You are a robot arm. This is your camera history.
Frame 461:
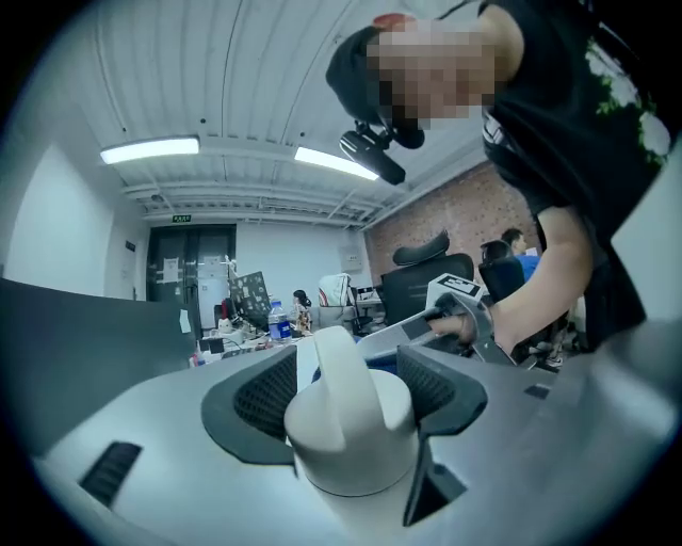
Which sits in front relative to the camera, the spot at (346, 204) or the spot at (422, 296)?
the spot at (422, 296)
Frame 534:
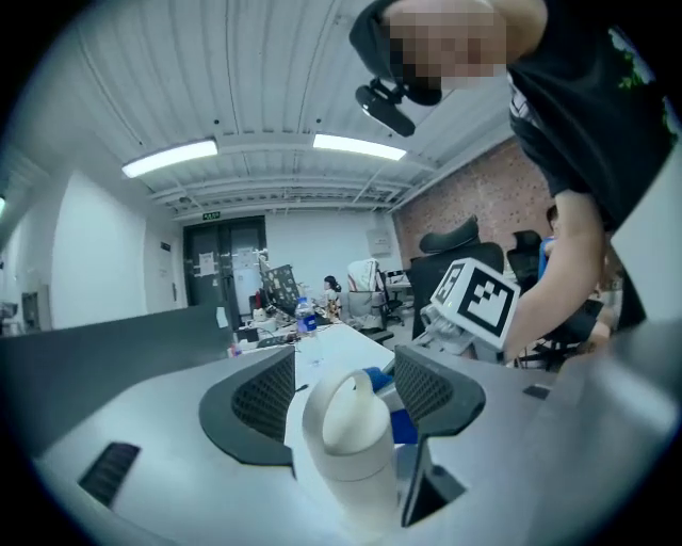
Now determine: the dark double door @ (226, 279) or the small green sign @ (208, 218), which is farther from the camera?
the dark double door
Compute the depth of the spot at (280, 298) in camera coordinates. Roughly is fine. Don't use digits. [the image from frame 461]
two hundred ninety-five centimetres
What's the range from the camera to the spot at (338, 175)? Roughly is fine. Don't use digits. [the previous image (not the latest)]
two hundred thirty-five centimetres
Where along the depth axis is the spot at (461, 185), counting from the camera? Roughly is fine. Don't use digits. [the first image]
two hundred two centimetres
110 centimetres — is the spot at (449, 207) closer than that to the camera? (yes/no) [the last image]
no
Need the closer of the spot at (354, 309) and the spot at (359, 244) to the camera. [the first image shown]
the spot at (354, 309)
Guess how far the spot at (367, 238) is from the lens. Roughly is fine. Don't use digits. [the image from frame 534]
three hundred sixty-nine centimetres
